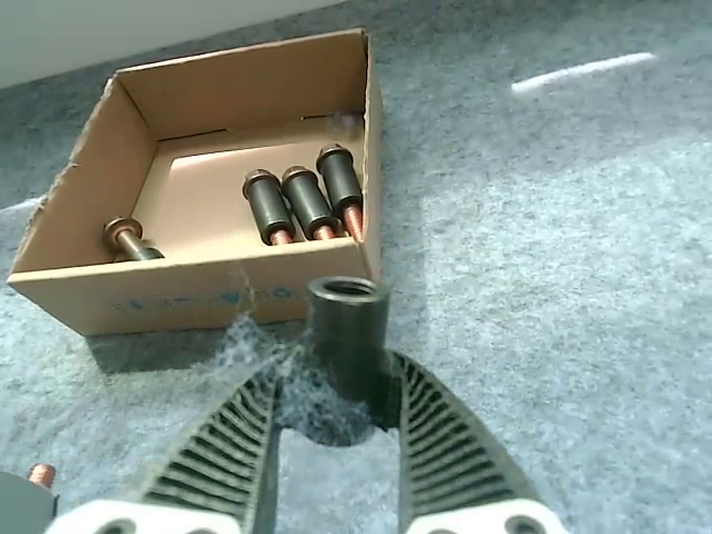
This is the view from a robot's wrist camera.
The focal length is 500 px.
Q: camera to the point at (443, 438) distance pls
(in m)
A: about 0.094 m
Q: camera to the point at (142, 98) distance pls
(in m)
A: about 0.310 m
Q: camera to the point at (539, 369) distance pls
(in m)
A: about 0.199 m
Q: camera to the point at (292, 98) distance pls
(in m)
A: about 0.308 m
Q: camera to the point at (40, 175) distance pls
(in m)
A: about 0.345 m
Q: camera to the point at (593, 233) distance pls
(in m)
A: about 0.233 m
